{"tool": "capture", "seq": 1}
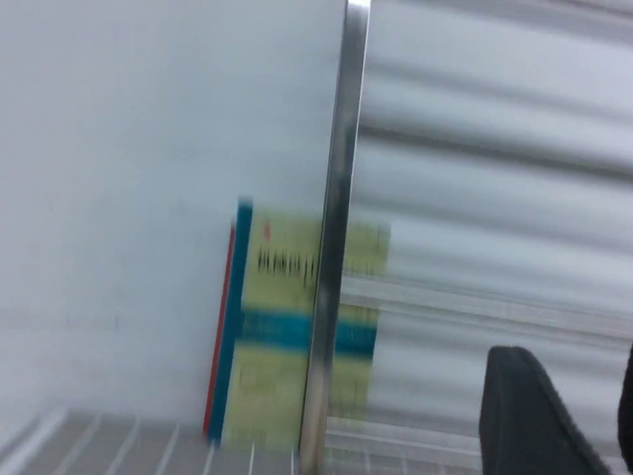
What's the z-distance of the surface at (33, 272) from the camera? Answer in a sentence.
From where the picture was taken, the surface at (33, 272) is about 0.697 m away.

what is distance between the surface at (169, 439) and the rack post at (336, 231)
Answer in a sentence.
The distance separating the surface at (169, 439) and the rack post at (336, 231) is roughly 0.320 m.

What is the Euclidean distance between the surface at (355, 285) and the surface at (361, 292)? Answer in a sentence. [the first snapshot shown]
The segment joining the surface at (355, 285) and the surface at (361, 292) has a length of 0.010 m.

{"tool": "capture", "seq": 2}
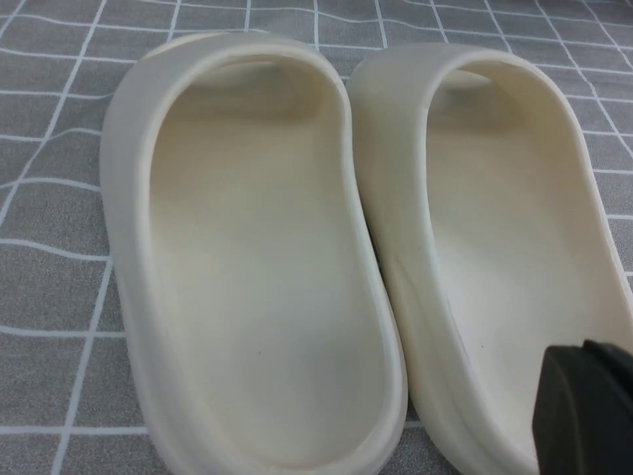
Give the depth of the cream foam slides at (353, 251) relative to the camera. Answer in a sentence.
From the lens, the cream foam slides at (353, 251) are about 0.236 m away.

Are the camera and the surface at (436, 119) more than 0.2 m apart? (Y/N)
Y

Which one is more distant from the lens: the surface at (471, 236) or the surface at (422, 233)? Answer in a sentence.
Measured from the camera, the farther of the surface at (471, 236) and the surface at (422, 233) is the surface at (471, 236).

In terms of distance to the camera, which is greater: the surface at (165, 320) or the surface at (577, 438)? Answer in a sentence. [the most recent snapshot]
Seen from the camera, of the surface at (165, 320) and the surface at (577, 438) the further one is the surface at (165, 320).

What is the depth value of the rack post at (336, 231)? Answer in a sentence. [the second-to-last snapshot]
Looking through the camera, the rack post at (336, 231) is about 0.556 m away.

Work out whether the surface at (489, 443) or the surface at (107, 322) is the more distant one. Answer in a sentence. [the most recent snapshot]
Of the surface at (489, 443) and the surface at (107, 322), the more remote from the camera is the surface at (107, 322).

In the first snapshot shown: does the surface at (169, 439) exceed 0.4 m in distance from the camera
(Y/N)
Y

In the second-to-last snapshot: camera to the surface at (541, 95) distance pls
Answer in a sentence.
The range from the camera to the surface at (541, 95) is 0.680 m.

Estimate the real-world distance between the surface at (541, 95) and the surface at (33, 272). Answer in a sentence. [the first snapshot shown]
The segment joining the surface at (541, 95) and the surface at (33, 272) has a length of 0.615 m.

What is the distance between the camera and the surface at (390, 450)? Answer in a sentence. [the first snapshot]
In camera coordinates, the surface at (390, 450) has a depth of 0.690 m.

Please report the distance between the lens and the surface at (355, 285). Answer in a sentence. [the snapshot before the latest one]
The distance between the lens and the surface at (355, 285) is 0.639 m.

